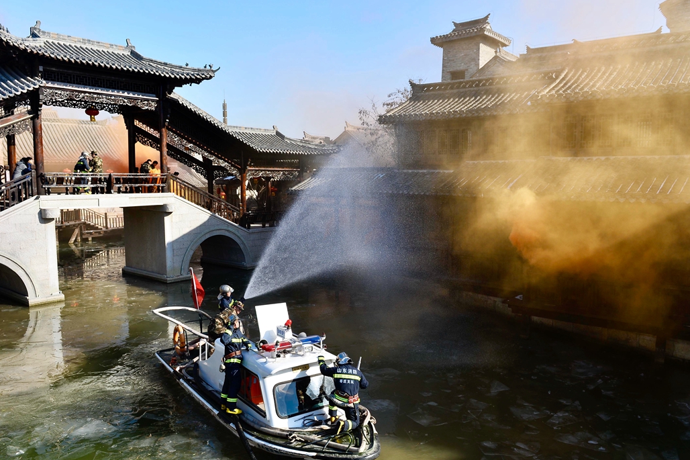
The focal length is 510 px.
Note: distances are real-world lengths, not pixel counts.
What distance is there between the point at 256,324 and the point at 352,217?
8222 mm

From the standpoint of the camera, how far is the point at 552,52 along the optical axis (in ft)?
121

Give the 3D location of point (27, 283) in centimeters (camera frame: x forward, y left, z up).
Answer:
(2034, 1238, -207)

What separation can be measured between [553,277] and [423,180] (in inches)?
261

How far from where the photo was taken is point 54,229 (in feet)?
67.7

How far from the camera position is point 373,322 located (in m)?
18.5

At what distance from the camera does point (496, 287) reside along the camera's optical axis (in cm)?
1853

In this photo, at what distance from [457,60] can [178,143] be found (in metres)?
26.4

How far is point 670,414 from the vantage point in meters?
11.5

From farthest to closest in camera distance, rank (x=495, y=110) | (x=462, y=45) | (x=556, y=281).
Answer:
(x=462, y=45), (x=495, y=110), (x=556, y=281)

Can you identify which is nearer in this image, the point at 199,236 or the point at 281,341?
the point at 281,341

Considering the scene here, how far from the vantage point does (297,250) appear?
30748 mm

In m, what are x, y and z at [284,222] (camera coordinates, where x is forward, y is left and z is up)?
(31.91, 3.76, 0.46)

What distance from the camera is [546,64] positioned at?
119 feet

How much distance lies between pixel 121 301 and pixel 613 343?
1895cm

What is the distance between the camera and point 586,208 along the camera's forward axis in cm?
1618

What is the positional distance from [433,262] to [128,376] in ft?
38.8

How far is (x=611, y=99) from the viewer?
16424 mm

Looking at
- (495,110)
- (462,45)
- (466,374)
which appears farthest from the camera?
(462,45)

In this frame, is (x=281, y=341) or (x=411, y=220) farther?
(x=411, y=220)

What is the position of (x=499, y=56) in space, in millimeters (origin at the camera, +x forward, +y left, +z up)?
(39010, -11807, 13306)

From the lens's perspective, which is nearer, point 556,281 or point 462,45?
point 556,281

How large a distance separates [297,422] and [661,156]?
13.7 m
